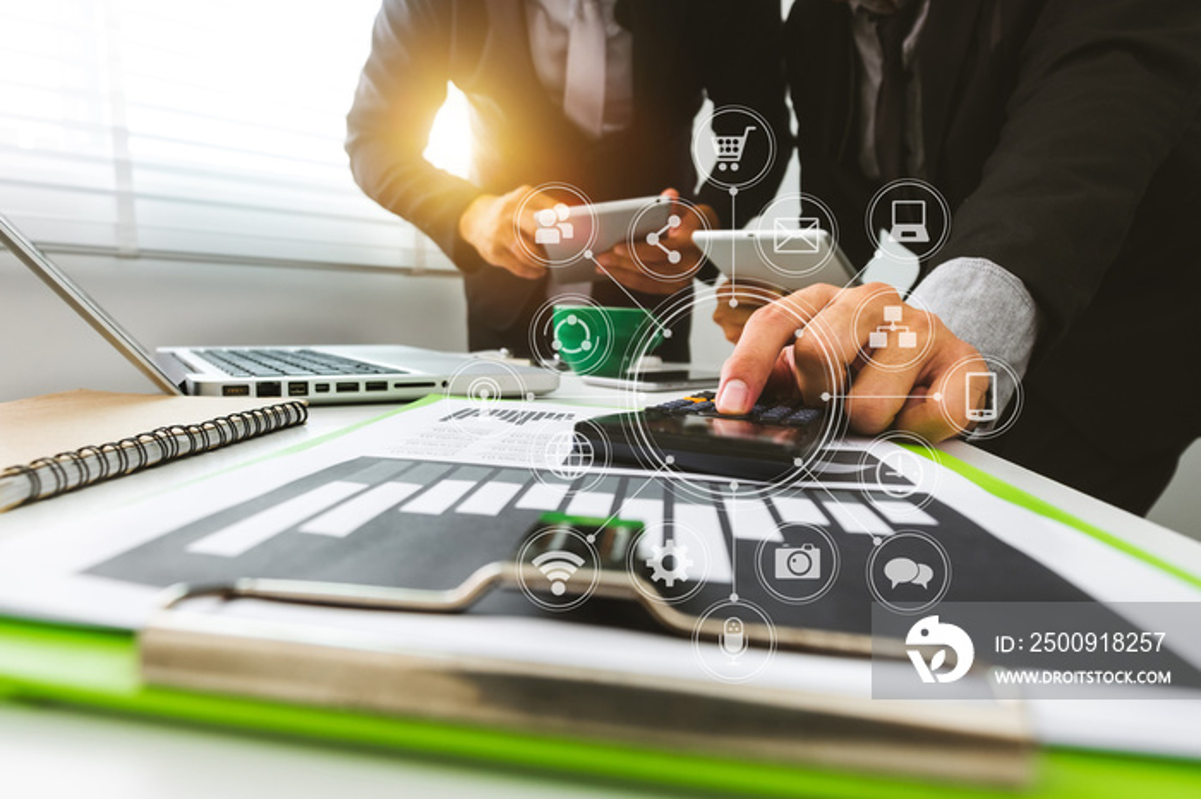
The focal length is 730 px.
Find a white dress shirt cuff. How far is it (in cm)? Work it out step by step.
Pixel: (983, 311)
Edge pixels: (935, 268), (1030, 354)
Span in the image = √((1030 - 935)² + (354 - 268)²) = 128 px
Actual span ≈ 7.8 cm
Distance = focal length × actual span / span in the image = 730 × 7.8 / 128 = 44.5 cm
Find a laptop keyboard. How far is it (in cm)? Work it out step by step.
Pixel: (287, 364)
Edge pixels: (196, 354), (404, 371)
Span in the image = √((404 - 196)² + (371 - 354)²) = 209 px
Actual span ≈ 16.2 cm
Distance = focal length × actual span / span in the image = 730 × 16.2 / 209 = 56.6 cm
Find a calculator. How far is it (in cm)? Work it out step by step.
Pixel: (711, 438)
Edge pixels: (577, 436), (824, 438)
Span in the image = √((824 - 577)² + (438 - 436)²) = 247 px
Actual span ≈ 11.6 cm
Distance = focal length × actual span / span in the image = 730 × 11.6 / 247 = 34.3 cm
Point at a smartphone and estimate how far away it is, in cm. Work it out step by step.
Pixel: (659, 379)
Edge pixels: (584, 381), (719, 378)
Span in the image = √((719 - 584)² + (381 - 378)²) = 135 px
Actual span ≈ 12.2 cm
Distance = focal length × actual span / span in the image = 730 × 12.2 / 135 = 66.0 cm
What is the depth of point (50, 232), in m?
0.724
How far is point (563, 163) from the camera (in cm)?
91.6
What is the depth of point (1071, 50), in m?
0.545
